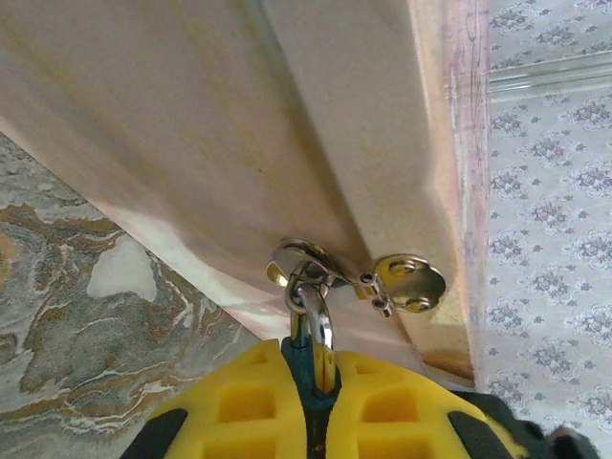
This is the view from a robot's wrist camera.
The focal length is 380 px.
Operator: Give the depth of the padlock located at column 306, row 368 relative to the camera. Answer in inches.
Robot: 3.3in.
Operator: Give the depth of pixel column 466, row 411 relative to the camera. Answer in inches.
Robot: 2.4in.
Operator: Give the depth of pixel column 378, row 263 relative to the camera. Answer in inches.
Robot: 3.2in.
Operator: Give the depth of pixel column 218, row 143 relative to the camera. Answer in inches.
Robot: 2.8in.
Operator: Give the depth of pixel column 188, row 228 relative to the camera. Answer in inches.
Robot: 4.1in.
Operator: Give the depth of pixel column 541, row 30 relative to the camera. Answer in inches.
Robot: 22.7in.
